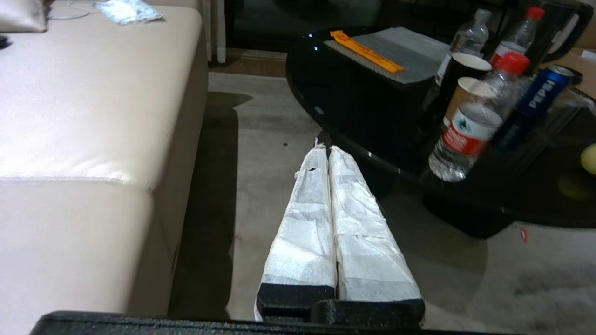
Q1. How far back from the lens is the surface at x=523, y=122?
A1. 71.9 centimeters

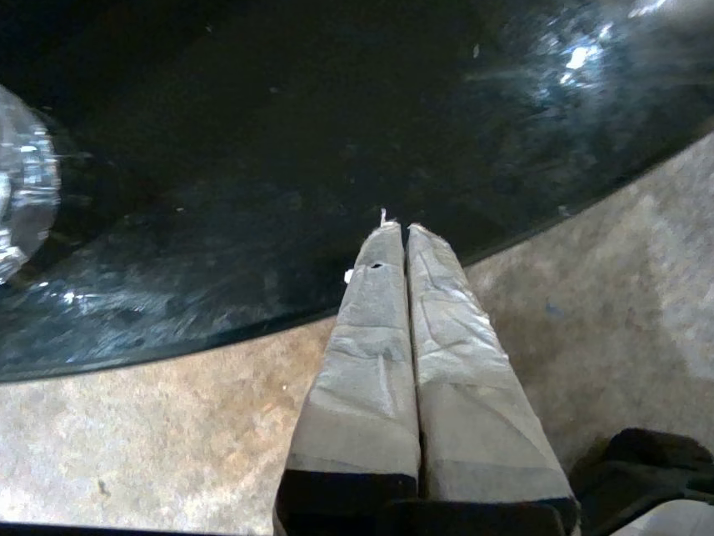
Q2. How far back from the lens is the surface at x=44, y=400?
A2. 57.1 centimeters

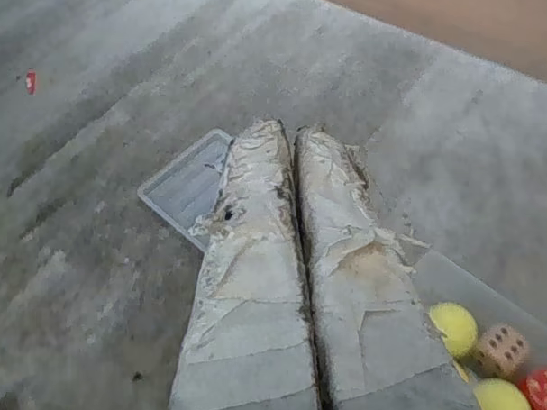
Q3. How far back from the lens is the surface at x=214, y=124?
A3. 100.1 centimeters

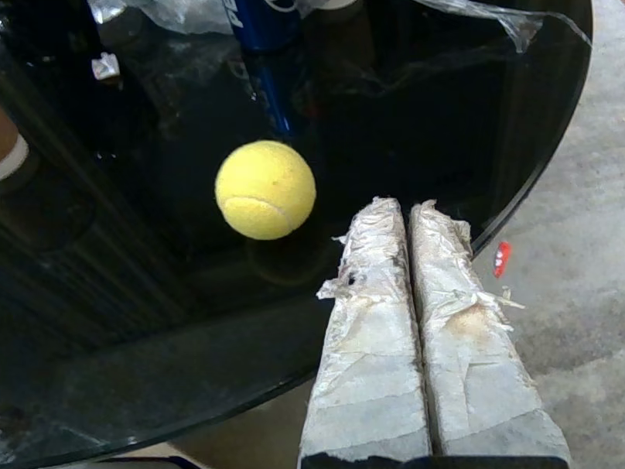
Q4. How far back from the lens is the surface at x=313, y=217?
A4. 35.6 centimeters

